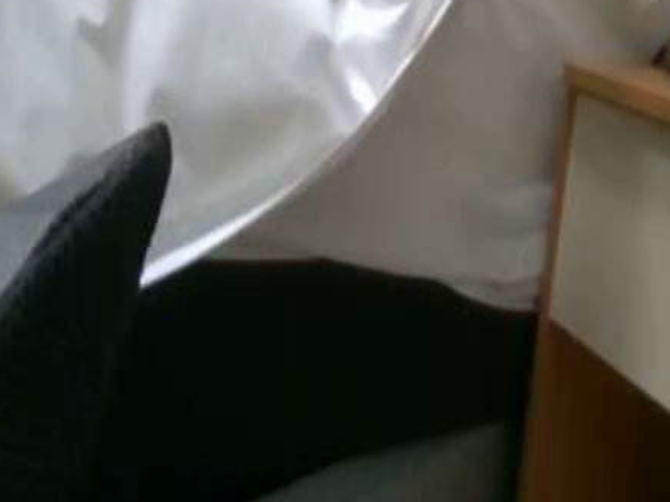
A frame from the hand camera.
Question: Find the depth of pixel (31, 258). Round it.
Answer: Around 4 inches

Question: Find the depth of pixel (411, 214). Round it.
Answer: Around 22 inches

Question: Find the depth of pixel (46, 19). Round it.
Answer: Around 14 inches

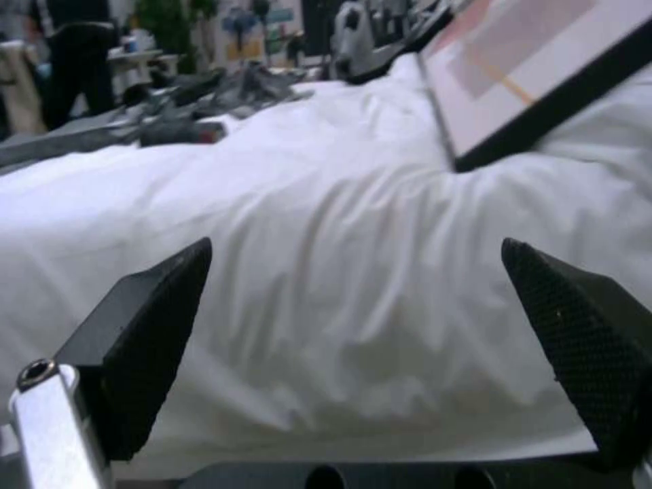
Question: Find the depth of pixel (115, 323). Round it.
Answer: Around 3 inches

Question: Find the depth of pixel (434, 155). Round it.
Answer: Around 15 inches

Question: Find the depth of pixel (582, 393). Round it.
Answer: Around 3 inches

